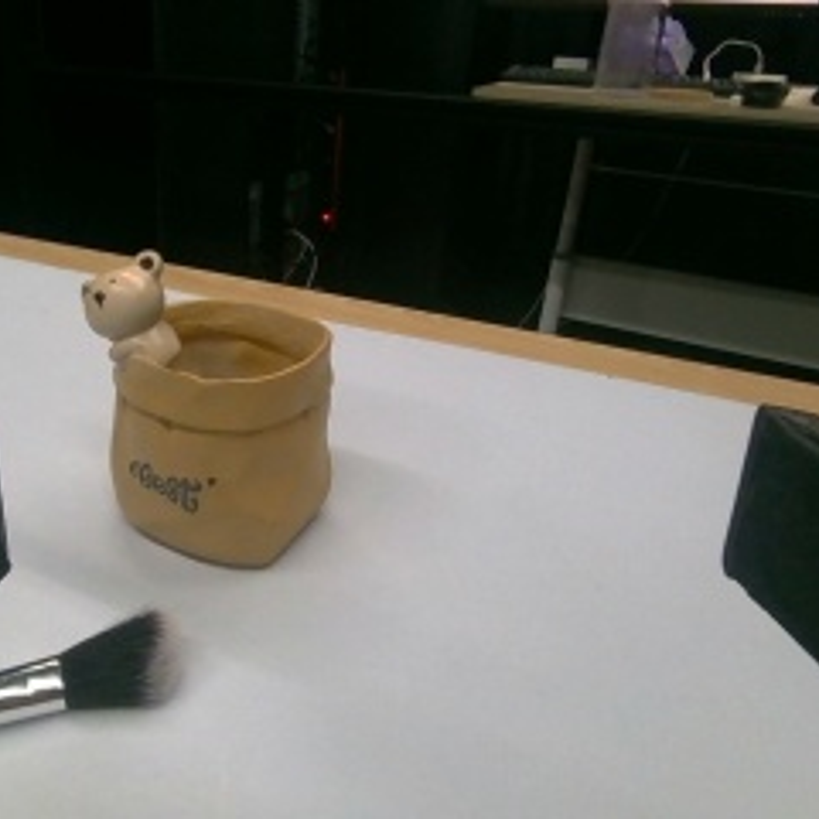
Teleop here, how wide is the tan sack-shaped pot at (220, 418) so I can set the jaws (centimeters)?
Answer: 7.6 centimeters.
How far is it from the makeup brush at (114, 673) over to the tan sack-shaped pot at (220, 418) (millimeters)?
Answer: 82 millimeters.
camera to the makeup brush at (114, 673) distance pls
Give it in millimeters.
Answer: 211 millimeters.
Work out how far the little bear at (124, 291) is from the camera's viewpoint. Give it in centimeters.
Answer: 24.2 centimeters.
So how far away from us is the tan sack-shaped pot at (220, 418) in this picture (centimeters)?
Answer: 23.8 centimeters.
